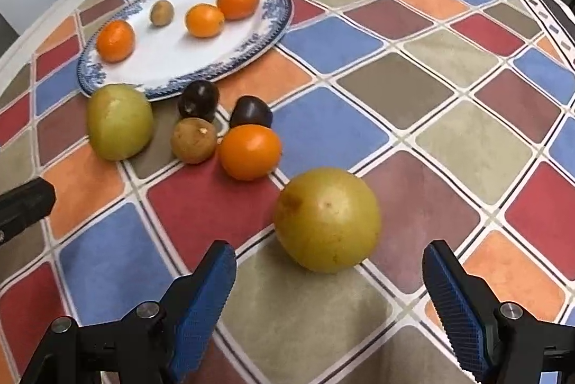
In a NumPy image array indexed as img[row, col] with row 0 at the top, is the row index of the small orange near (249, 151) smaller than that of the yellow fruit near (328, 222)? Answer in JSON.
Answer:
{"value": "yes"}
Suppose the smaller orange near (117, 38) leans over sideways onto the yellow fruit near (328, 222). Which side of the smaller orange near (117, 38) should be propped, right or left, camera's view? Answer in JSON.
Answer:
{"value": "right"}
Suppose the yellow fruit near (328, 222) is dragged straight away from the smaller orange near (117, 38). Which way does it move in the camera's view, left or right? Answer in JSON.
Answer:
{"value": "right"}
